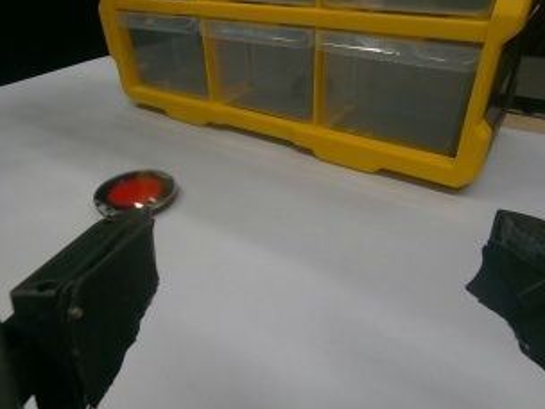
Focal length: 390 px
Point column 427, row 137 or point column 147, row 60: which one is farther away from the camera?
Point column 147, row 60
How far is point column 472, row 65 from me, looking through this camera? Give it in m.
About 0.243 m
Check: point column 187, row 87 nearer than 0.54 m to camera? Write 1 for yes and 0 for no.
1
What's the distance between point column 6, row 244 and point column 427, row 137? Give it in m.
About 0.309 m
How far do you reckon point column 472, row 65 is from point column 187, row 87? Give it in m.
About 0.276 m
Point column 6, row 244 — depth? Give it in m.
About 0.266 m
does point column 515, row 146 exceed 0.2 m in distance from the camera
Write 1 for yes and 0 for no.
1
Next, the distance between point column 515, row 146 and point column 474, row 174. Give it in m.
About 0.117 m
